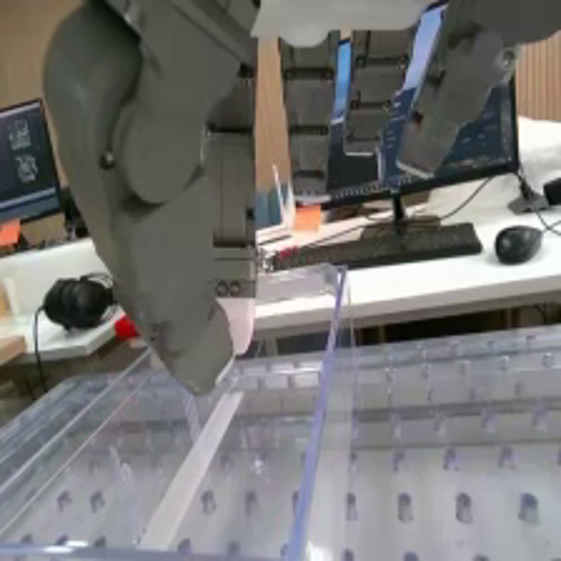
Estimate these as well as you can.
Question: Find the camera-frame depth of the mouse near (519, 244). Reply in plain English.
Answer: The camera is 21.6 inches from the mouse near (519, 244).

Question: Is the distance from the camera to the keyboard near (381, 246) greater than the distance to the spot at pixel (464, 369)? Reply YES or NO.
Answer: YES.

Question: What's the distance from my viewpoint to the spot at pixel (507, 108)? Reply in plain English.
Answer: Approximately 30.0 inches.

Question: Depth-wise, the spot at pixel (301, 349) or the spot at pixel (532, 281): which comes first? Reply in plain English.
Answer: The spot at pixel (301, 349), it seems.

